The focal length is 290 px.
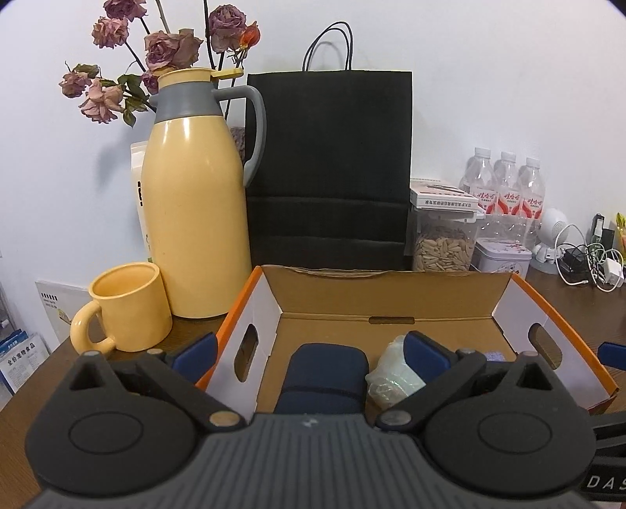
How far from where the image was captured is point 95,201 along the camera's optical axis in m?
0.597

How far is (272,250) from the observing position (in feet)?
1.562

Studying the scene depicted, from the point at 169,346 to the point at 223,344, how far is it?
13.8 cm

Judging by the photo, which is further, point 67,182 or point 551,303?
point 67,182

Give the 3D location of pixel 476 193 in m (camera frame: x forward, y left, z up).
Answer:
(0.458, -0.299, 0.122)

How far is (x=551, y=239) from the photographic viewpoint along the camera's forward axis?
454 millimetres

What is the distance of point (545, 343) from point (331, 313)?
26.0 cm

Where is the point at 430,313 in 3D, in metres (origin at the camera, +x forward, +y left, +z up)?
(0.346, -0.151, -0.067)

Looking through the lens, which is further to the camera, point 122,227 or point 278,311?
point 122,227

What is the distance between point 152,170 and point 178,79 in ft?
0.375

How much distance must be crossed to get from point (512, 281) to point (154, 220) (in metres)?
0.452

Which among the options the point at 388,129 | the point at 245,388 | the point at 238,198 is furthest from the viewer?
the point at 388,129

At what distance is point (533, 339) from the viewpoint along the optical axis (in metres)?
0.249

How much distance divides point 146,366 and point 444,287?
33.0 cm

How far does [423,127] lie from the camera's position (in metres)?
0.473

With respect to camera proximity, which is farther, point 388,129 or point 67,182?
point 67,182

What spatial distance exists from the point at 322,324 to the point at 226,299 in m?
0.126

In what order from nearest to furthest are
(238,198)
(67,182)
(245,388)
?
(245,388) → (238,198) → (67,182)

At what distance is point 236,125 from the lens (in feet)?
1.615

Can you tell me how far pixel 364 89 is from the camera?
0.366 metres

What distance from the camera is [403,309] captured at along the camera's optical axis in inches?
13.65

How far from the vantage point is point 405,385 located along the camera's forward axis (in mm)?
198

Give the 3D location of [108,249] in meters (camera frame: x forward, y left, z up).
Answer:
(0.649, 0.545, 0.030)
